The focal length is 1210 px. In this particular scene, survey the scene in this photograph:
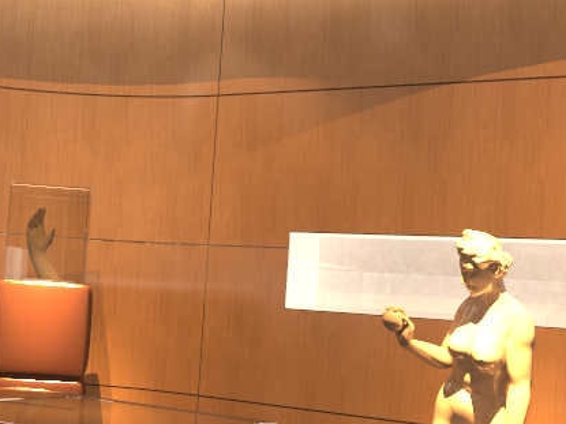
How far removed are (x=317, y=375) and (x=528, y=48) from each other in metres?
1.94

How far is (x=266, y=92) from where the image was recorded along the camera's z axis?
6.56 meters

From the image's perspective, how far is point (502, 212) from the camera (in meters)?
5.70

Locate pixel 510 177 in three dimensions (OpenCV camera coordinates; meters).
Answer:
(1.07, -0.16, 5.70)

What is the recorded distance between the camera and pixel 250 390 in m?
6.43

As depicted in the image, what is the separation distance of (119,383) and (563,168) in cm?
282

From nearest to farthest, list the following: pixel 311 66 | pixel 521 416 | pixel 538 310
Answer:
1. pixel 521 416
2. pixel 538 310
3. pixel 311 66

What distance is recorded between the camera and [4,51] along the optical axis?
6.96 m

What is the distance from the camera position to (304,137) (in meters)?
6.39

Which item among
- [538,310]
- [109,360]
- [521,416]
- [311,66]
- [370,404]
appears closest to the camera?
[521,416]

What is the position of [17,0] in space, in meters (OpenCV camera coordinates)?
(-1.52, -1.21, 6.99)

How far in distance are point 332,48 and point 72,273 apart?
5.81ft

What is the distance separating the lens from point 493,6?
584 centimetres

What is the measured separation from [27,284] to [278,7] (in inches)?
78.3

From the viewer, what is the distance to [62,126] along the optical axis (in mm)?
6985

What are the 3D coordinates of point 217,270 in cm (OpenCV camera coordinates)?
(-36, 32, 663)

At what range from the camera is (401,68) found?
6090mm

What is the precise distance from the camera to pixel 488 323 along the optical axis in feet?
16.3

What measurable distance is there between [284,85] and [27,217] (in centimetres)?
152

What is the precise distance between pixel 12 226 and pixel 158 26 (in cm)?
155

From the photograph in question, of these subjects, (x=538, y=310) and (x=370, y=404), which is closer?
(x=538, y=310)

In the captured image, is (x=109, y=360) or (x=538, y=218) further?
(x=109, y=360)

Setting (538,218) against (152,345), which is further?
(152,345)
